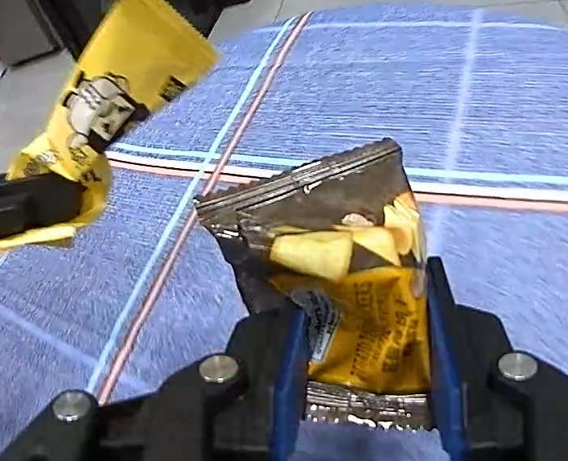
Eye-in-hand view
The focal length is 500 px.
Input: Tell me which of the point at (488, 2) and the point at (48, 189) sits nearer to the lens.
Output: the point at (48, 189)
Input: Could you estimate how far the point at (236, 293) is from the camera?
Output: 28.6 cm
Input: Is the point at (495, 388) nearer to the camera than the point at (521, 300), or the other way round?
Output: the point at (495, 388)
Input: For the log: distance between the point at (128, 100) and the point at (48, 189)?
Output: 4.9 cm
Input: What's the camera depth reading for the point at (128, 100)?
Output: 15.5 cm
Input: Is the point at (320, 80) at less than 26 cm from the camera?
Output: no
